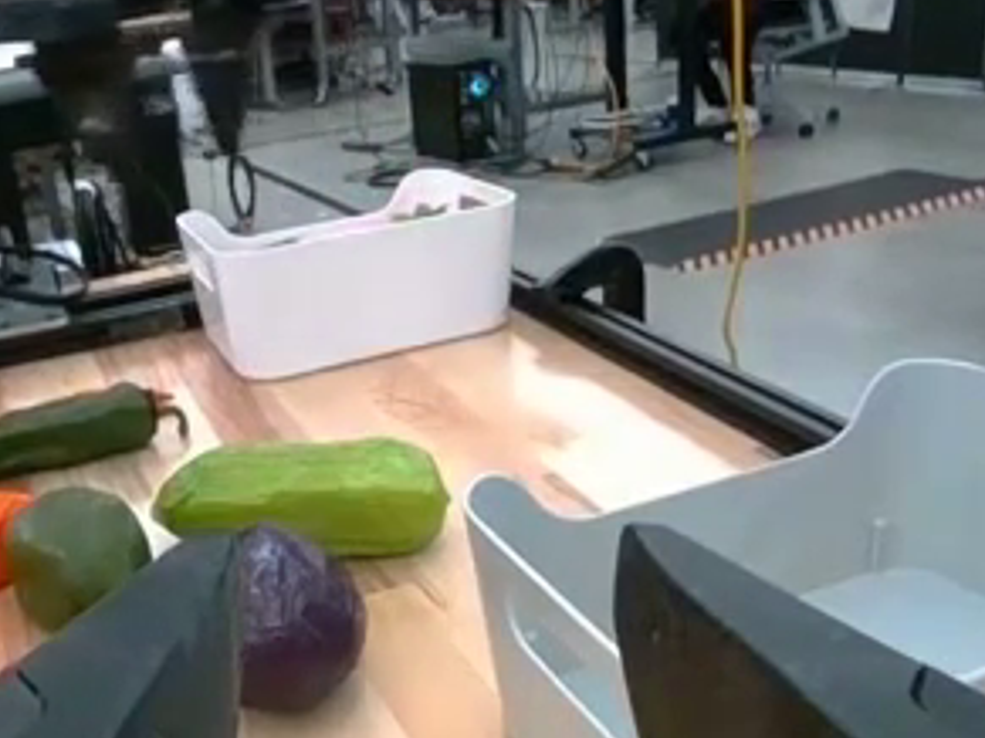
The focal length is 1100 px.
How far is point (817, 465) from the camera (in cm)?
38.1
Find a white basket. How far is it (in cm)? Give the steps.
Location: (367, 286)
Opposite edges: (347, 218), (372, 358)
Size in pixels = sqrt((372 - 347)^2 + (358 - 218)^2) = 142 px
True size ≈ 8.8 cm
Distance = focal length * true size / size in pixels = 1100 * 8.8 / 142 = 68.2 cm
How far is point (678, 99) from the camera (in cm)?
469.9
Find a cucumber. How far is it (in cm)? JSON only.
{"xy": [96, 424], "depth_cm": 56.6}
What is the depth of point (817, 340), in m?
2.891
